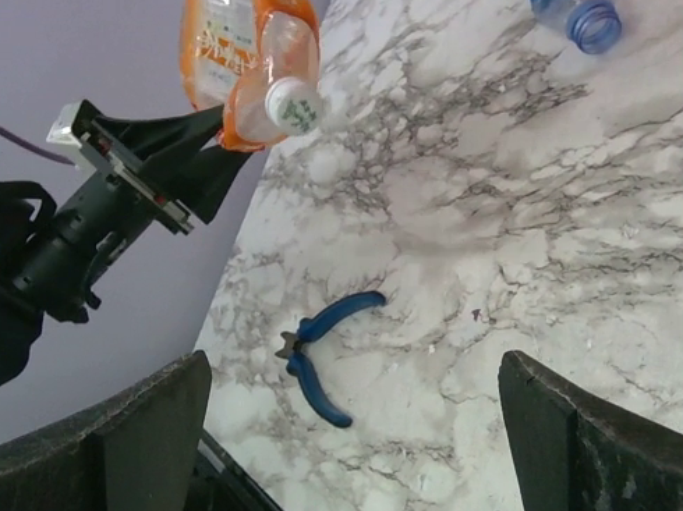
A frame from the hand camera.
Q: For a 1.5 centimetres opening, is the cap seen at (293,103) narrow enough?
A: no
